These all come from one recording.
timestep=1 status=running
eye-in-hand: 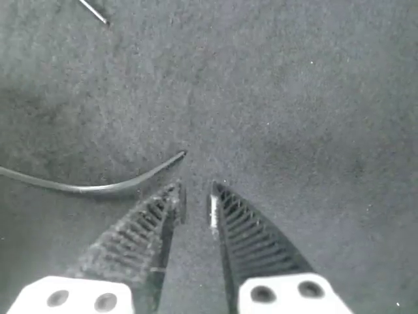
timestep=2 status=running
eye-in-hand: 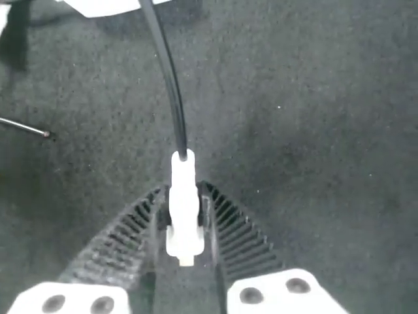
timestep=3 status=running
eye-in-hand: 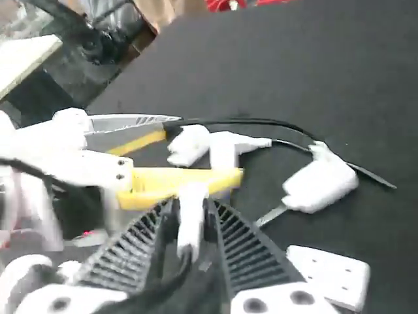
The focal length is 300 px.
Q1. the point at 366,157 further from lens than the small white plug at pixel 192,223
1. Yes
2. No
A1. 1

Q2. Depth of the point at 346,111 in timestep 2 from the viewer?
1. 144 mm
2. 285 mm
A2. 1

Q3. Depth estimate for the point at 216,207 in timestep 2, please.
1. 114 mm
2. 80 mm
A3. 1

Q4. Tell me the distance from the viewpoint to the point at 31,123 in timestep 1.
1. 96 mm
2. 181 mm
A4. 2

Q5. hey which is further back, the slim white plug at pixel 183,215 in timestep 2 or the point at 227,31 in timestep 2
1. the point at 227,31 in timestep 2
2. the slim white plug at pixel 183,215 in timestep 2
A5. 1

